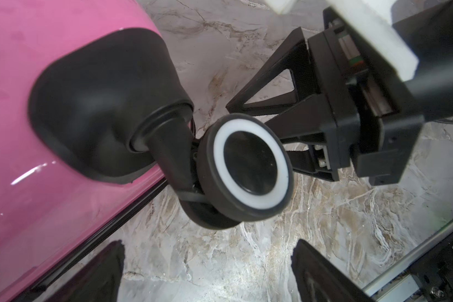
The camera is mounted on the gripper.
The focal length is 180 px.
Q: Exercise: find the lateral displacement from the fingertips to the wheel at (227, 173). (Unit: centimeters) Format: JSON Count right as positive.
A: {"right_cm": 0.8}
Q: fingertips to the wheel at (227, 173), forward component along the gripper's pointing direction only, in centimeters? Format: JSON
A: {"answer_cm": 0.9}
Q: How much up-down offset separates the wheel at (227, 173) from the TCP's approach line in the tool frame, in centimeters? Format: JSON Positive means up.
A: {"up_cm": 3.7}
